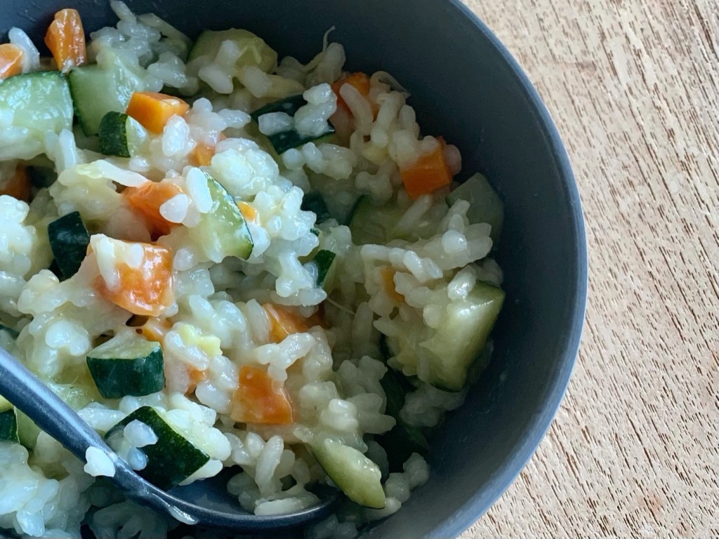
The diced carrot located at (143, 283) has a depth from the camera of 22.8 cm.
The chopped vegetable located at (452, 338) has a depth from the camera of 23.0 cm.
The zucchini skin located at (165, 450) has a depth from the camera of 21.9 cm.
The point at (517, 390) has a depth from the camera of 22.6 cm.
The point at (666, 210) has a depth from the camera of 27.5 cm.
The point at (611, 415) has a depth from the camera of 26.2 cm.
